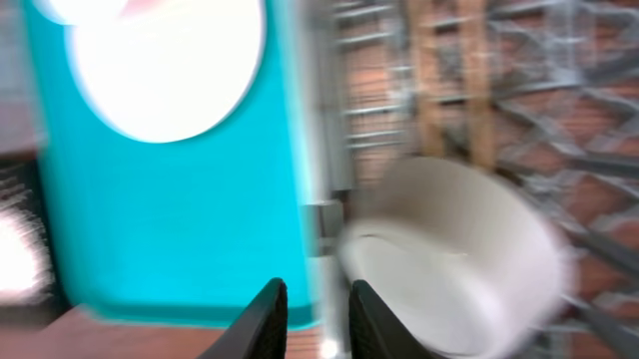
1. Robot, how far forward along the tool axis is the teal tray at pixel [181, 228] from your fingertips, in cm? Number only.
19.8
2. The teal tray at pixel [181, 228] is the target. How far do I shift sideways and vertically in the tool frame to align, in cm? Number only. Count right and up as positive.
(-13.6, -10.8)
